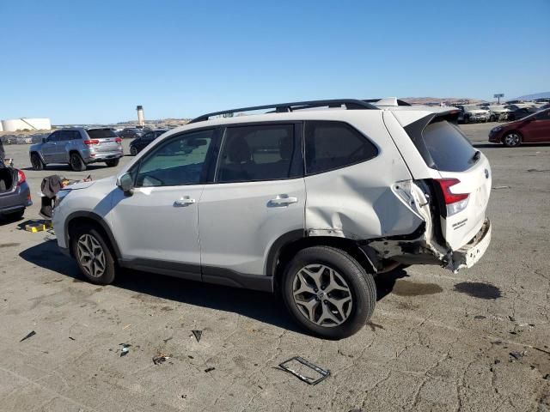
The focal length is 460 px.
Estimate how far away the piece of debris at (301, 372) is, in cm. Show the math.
Edge pixels: (283, 361), (323, 380)
Real span: about 31.4 cm
Apparent span = sqrt((323 - 283)^2 + (380 - 361)^2) = 44 px
Depth = focal length * real span / apparent span = 460 * 31.4 / 44 = 328.3 cm
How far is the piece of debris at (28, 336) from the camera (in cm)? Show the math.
Edge pixels: (19, 341), (36, 332)
Real span: about 17.0 cm
Apparent span = sqrt((36 - 19)^2 + (341 - 332)^2) = 19 px
Depth = focal length * real span / apparent span = 460 * 17.0 / 19 = 411.6 cm
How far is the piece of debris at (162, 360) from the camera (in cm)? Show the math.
Edge pixels: (152, 362), (169, 356)
Real span: about 13.3 cm
Apparent span = sqrt((169 - 152)^2 + (362 - 356)^2) = 18 px
Depth = focal length * real span / apparent span = 460 * 13.3 / 18 = 339.9 cm
